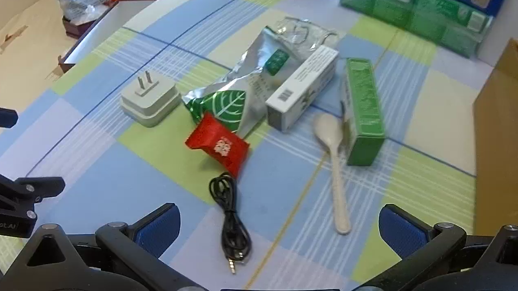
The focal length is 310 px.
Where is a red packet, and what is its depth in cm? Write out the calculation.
Location: (211, 137)
Edge pixels: (196, 128), (244, 159)
Size in pixels = √((244 - 196)² + (159 - 128)²) = 57 px
Actual size ≈ 5.7 cm
Depth = focal length · actual size / size in pixels = 310 · 5.7 / 57 = 31.0 cm
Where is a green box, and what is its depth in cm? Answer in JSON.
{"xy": [363, 115], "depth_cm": 29.2}
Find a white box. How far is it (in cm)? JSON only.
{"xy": [308, 80], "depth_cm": 34.3}
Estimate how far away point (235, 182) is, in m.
0.286
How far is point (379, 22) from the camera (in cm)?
49.6
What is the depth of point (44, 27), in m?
0.969
